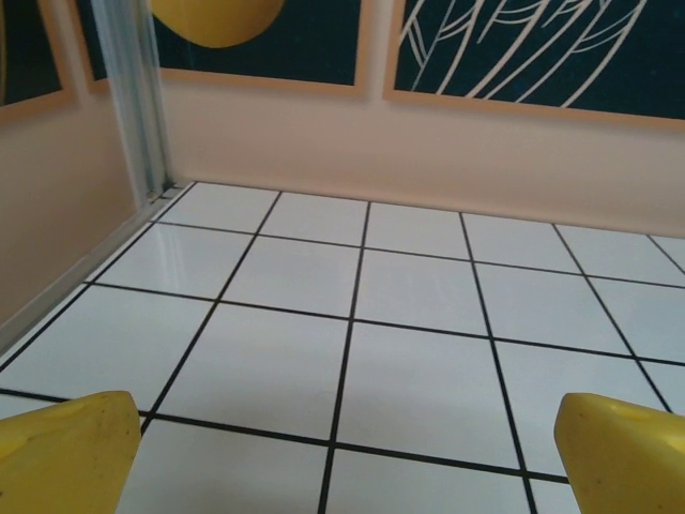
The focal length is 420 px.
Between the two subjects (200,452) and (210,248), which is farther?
(210,248)

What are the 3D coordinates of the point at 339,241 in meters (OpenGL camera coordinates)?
(-0.001, 0.017, -0.396)

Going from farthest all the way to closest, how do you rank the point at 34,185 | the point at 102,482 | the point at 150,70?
the point at 150,70
the point at 34,185
the point at 102,482

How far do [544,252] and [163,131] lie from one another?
43.8 cm

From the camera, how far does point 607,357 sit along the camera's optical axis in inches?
11.39

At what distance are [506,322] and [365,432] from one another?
0.479 feet

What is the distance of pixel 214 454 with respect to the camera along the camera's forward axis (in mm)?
212

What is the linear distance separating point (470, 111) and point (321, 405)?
0.348 metres

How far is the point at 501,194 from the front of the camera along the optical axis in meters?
0.486

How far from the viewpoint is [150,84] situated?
46.1 cm

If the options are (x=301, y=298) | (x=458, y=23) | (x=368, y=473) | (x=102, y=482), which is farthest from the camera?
(x=458, y=23)

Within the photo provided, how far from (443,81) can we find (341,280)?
24.3cm

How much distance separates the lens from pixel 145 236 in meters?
0.380

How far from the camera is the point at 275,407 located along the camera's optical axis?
238 mm

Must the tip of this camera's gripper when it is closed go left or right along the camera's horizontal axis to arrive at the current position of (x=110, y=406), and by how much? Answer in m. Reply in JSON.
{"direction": "left", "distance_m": 0.048}

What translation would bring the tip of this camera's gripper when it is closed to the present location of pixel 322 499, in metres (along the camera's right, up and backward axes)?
(-0.010, -0.078, -0.103)

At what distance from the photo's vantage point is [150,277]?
0.330m

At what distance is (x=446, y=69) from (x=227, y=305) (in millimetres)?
319

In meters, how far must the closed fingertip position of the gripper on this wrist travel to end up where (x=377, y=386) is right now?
0.169

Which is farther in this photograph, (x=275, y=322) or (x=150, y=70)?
(x=150, y=70)

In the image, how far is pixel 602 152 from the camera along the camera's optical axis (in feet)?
1.475

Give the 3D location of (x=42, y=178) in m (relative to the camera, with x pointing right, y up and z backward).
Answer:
(-0.254, 0.069, -0.357)

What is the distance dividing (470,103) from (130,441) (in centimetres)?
44.4

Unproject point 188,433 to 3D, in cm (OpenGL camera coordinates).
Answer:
(-8.0, -9.1, -22.1)

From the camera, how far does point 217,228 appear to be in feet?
1.312

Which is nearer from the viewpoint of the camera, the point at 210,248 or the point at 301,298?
the point at 301,298

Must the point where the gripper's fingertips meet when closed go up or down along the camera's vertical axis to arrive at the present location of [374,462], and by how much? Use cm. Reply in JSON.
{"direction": "down", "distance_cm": 6.9}
